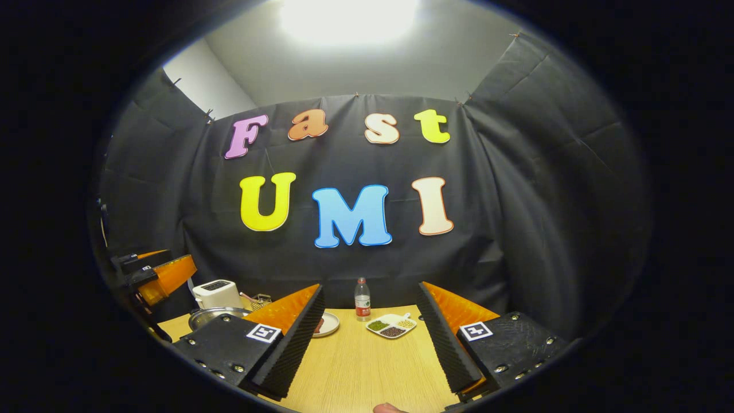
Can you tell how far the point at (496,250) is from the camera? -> 64.4 centimeters
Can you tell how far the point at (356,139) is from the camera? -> 86.1 centimeters
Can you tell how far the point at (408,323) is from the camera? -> 54.2 centimeters
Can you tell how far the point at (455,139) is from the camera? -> 84.4 centimeters
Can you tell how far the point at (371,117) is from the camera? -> 89.2 centimeters
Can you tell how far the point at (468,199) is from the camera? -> 77.0 centimeters
